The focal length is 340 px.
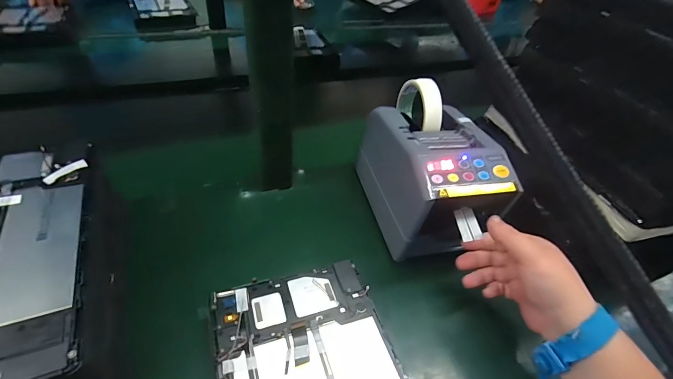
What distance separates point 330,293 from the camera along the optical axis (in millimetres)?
340

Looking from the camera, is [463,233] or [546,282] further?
[463,233]

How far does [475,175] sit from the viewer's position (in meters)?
0.34

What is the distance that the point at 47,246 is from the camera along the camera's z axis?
0.854 ft

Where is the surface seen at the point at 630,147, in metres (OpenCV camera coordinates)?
(0.310, -0.045, 0.362)

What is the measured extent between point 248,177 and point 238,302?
0.641 ft

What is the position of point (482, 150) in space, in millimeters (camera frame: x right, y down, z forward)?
(150, -40, 352)

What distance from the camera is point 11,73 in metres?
0.87

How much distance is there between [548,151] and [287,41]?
332 millimetres

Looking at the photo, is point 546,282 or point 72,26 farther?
point 72,26

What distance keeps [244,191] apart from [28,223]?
22.5cm

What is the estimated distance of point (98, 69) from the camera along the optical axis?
1.10 metres

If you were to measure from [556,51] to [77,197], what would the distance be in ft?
1.72

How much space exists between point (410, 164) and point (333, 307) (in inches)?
6.15

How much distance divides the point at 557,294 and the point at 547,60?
0.29 m

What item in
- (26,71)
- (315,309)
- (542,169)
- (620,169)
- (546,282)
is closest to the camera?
(546,282)

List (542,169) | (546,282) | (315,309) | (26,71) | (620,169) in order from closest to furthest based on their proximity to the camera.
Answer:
(546,282) → (315,309) → (620,169) → (542,169) → (26,71)

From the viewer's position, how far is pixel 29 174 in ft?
1.00

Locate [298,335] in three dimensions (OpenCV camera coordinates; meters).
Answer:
(-0.034, 0.130, 0.306)

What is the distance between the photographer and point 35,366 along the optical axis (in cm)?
19.8

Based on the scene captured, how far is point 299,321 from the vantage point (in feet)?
1.03

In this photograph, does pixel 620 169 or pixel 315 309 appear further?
pixel 620 169

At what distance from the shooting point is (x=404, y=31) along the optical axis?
124.8 centimetres
